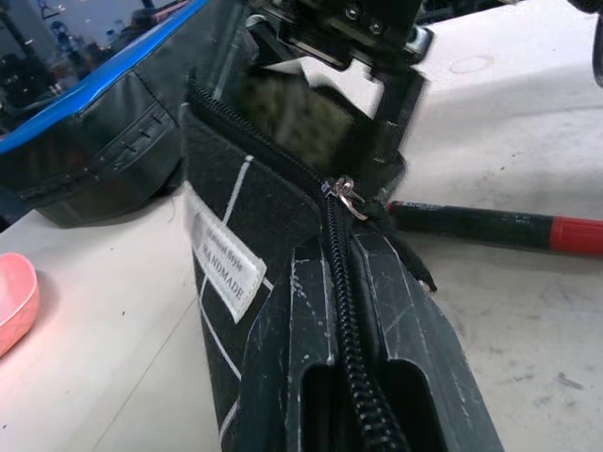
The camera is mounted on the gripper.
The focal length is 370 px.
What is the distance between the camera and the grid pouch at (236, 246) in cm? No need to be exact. 13
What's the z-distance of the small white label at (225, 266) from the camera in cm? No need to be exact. 13
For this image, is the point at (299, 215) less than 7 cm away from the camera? no
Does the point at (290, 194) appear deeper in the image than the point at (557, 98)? no
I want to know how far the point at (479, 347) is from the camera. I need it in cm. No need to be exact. 16
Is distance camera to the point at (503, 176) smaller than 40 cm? yes
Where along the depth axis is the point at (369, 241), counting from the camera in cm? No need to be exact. 8
